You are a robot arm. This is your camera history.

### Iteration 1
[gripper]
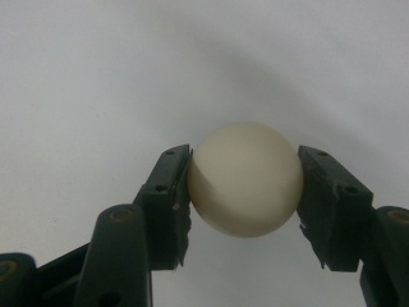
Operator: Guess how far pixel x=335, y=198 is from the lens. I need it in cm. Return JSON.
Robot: {"answer_cm": 6.7}
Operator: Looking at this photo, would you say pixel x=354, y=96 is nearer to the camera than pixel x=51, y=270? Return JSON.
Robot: {"answer": false}
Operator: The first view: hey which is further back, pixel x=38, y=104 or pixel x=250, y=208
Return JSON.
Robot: {"answer": "pixel x=38, y=104"}

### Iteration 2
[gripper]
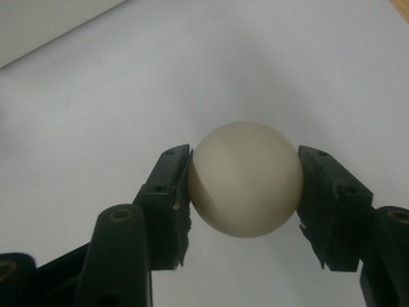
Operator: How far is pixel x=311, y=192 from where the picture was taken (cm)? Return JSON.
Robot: {"answer_cm": 8.7}
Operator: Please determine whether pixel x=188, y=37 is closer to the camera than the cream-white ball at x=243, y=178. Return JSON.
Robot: {"answer": false}
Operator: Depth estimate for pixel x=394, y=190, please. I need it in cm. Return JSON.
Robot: {"answer_cm": 24.3}
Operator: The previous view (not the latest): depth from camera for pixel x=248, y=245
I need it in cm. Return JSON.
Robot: {"answer_cm": 17.7}

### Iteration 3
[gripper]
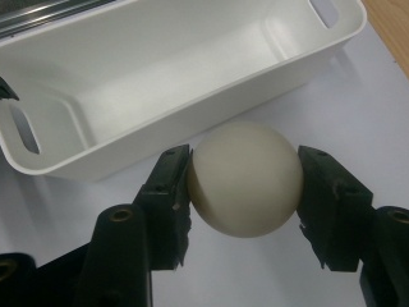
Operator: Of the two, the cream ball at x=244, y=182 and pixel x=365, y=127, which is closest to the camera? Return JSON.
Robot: {"answer": "cream ball at x=244, y=182"}
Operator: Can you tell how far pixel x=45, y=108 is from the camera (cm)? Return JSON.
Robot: {"answer_cm": 25.2}
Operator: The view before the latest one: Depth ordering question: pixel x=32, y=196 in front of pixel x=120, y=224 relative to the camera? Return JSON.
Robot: {"answer": false}
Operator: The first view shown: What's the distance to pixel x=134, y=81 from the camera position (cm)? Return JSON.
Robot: {"answer_cm": 18.2}
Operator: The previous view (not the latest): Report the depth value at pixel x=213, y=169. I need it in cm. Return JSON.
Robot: {"answer_cm": 9.0}
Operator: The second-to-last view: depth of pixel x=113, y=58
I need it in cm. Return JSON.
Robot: {"answer_cm": 25.6}
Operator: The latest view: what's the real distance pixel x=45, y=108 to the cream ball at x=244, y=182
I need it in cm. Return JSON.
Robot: {"answer_cm": 23.1}
